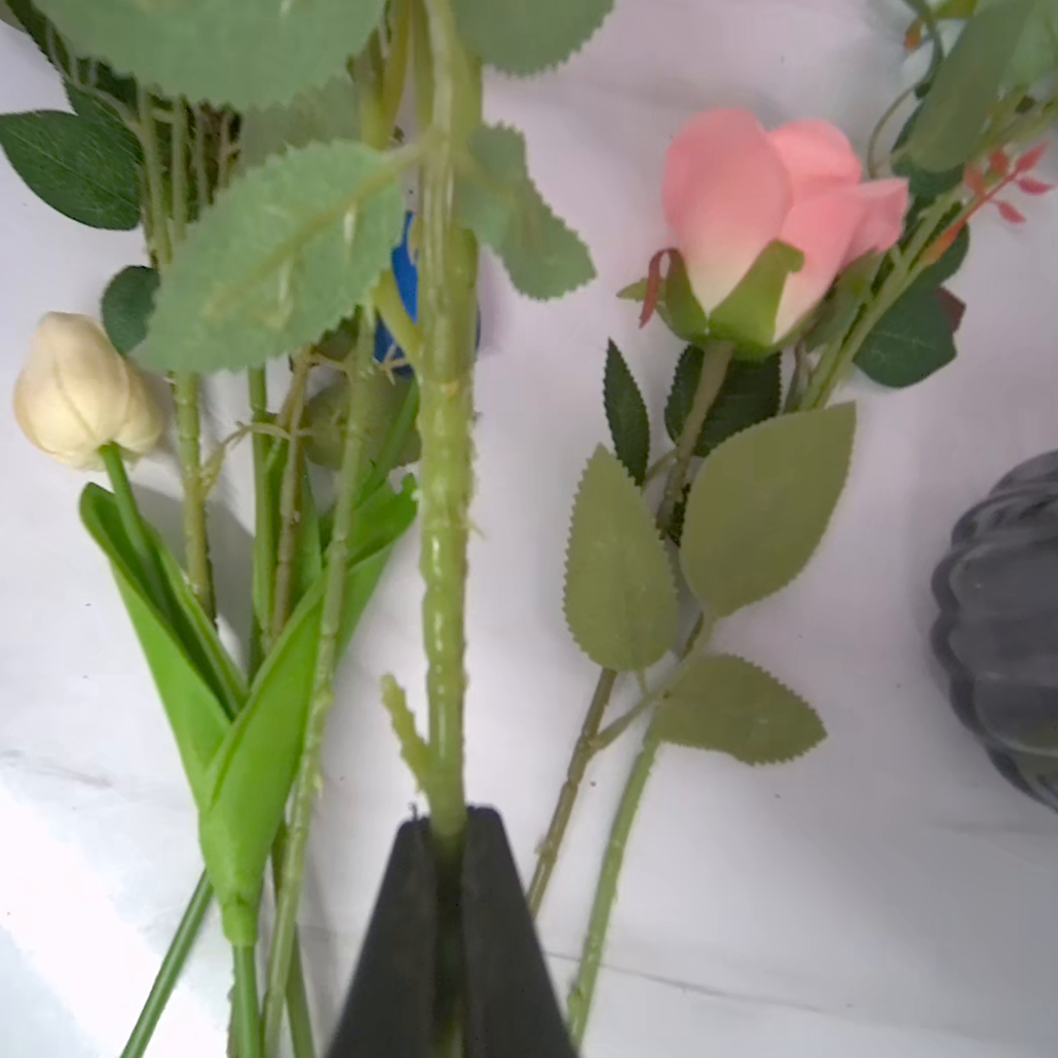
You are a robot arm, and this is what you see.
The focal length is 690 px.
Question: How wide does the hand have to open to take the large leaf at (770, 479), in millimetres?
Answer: My estimate is 38 mm.

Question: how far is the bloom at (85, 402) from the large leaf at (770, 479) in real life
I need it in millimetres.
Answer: Roughly 183 mm in a straight line.

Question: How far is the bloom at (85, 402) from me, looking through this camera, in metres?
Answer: Estimated at 0.186 m.

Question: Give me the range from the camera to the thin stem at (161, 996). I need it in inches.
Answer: 7.2 in or so.

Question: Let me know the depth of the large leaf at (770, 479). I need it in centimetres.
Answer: I'd estimate 18.1 cm.

